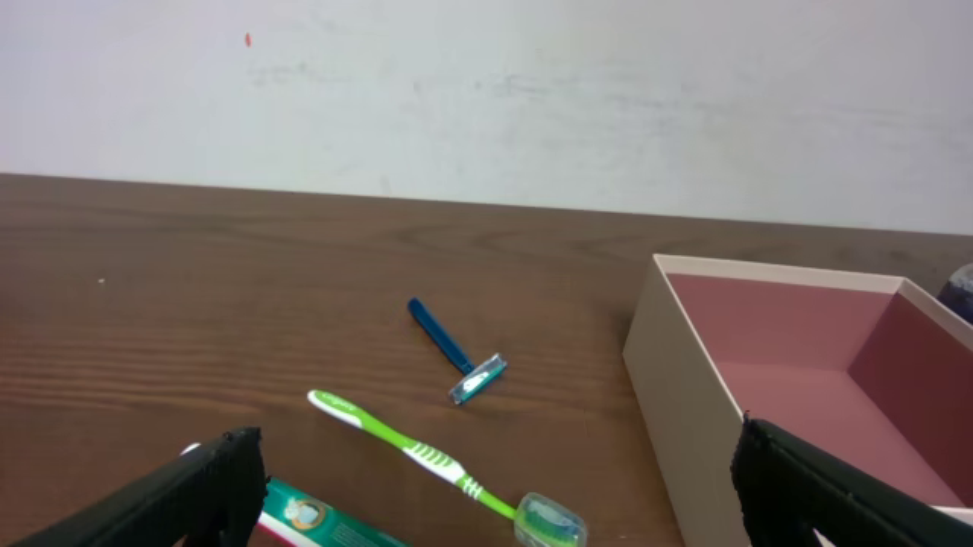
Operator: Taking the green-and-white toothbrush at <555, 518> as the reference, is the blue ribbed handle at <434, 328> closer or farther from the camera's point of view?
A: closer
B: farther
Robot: B
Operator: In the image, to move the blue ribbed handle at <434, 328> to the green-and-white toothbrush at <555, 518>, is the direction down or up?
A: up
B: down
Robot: B
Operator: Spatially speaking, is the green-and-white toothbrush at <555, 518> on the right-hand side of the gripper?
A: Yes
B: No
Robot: A
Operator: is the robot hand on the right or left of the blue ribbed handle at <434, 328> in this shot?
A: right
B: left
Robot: A
